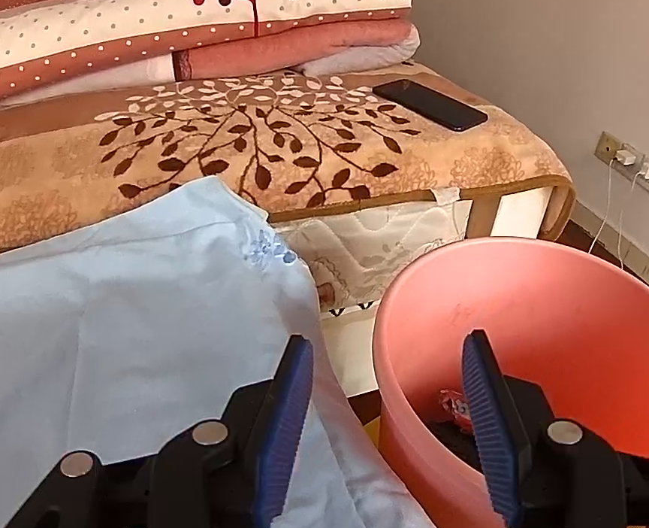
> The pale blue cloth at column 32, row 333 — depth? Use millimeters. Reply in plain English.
Close to 262 millimeters.
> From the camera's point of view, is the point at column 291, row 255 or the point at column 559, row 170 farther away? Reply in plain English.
It would be the point at column 559, row 170.
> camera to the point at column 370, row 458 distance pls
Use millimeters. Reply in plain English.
Roughly 215 millimeters from the viewpoint.
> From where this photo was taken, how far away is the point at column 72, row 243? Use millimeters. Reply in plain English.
That's 318 millimeters.
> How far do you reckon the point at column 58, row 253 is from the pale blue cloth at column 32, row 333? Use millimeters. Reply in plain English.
I'd say 68 millimeters.
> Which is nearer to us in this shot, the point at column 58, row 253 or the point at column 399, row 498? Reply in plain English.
The point at column 399, row 498 is closer to the camera.
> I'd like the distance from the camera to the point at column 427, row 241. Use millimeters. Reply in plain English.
556 millimeters from the camera.
